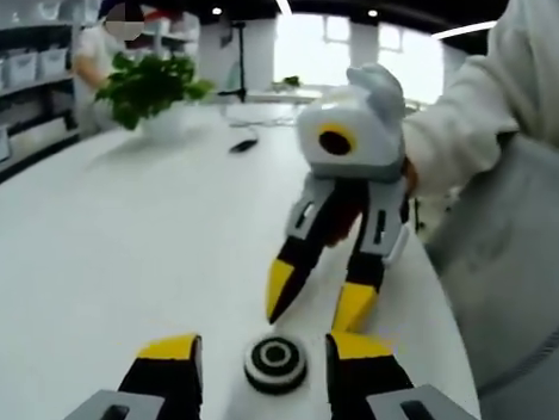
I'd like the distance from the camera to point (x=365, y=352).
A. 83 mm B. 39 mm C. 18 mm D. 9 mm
A
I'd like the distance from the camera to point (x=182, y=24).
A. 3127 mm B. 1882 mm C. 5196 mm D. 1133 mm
A
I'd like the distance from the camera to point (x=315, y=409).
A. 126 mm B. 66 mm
A
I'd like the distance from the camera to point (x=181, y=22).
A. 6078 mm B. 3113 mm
B
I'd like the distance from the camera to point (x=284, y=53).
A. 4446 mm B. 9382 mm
A
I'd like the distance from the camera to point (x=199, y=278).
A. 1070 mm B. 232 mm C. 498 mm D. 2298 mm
B
